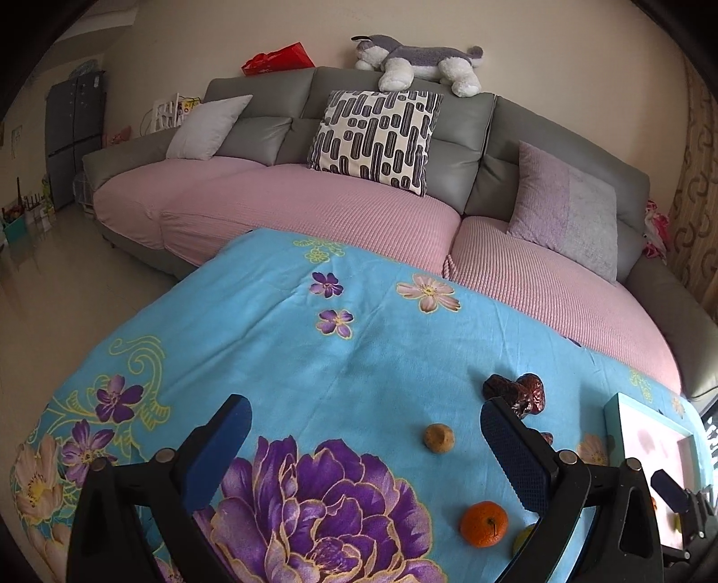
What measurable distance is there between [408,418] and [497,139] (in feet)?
3.39

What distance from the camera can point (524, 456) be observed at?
2.73 inches

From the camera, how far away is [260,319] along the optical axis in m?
0.27

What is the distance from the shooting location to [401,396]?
236 millimetres

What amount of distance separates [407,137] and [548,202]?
45.4 cm

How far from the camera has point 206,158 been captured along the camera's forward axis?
36.02 inches

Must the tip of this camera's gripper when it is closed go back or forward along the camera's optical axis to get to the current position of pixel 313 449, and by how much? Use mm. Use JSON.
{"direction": "forward", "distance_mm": 53}

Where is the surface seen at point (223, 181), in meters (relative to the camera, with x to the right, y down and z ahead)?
(-0.398, -0.382, 0.641)

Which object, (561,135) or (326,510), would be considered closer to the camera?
(326,510)

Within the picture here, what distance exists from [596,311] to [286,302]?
57.9 cm

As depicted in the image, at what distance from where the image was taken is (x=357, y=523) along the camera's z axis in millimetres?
146

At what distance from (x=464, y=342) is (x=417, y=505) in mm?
190

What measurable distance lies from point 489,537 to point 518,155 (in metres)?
1.06

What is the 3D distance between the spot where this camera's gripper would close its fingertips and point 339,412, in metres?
0.09

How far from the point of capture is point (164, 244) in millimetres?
624

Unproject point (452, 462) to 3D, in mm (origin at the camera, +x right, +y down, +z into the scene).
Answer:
(72, 118, 193)

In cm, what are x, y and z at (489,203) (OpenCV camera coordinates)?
(42.3, -38.0, 80.3)

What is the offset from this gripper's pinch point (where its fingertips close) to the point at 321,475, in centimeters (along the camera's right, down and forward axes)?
(-3.0, 7.7, 3.8)

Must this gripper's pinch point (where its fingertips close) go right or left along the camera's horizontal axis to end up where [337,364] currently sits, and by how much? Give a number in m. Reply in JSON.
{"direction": "left", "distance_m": 0.024}

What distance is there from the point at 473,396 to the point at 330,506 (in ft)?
0.55

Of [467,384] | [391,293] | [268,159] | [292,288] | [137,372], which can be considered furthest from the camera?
[268,159]

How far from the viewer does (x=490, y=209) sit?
2.649 ft

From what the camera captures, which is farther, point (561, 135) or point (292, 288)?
point (561, 135)

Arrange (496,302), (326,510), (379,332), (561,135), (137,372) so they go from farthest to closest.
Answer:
(561,135)
(496,302)
(379,332)
(137,372)
(326,510)

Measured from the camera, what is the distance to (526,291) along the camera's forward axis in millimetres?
437

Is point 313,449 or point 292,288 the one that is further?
point 292,288

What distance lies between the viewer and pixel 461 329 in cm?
31.7
